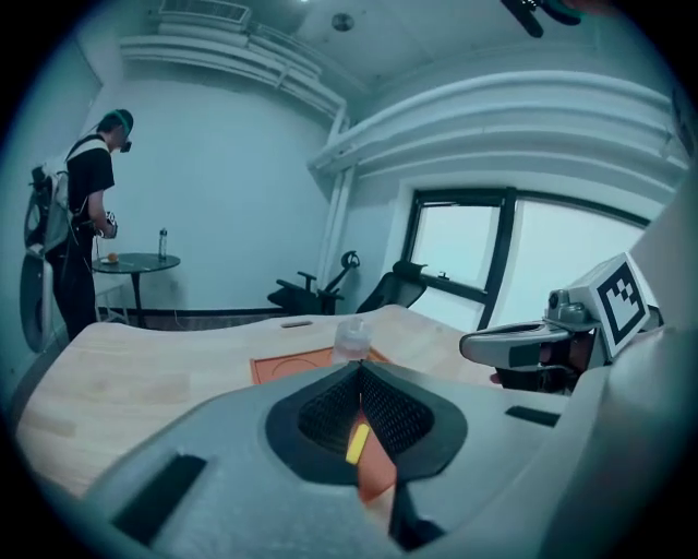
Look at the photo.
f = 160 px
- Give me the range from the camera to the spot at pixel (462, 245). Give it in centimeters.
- 124.9 cm.
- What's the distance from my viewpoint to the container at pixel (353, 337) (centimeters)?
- 25.9 cm.
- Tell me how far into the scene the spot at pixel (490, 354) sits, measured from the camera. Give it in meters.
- 0.118 m.
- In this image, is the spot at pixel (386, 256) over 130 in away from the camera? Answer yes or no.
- No.
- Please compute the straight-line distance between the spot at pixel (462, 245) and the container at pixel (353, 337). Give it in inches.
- 55.8 in.
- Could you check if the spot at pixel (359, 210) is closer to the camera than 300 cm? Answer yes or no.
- Yes.
